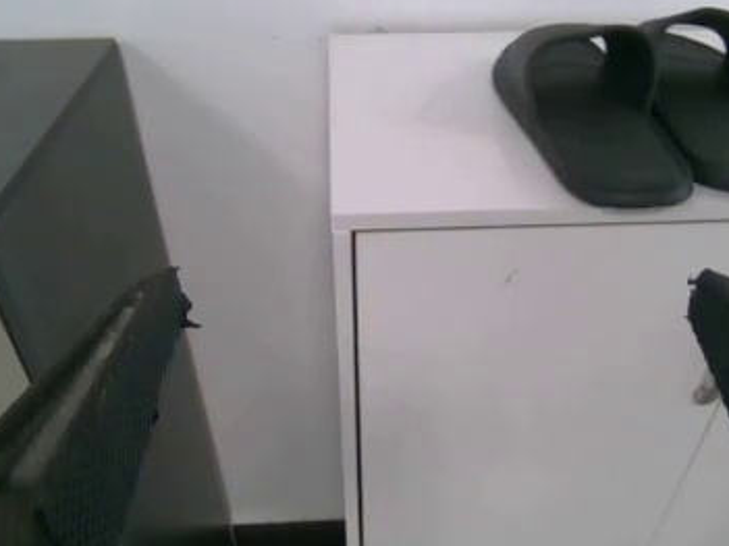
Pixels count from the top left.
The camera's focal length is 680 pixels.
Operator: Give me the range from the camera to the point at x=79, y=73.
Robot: 430 mm.
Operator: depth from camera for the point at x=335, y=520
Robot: 858 mm.
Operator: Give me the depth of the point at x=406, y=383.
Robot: 365 mm.
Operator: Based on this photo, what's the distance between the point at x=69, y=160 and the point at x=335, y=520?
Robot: 614 mm.
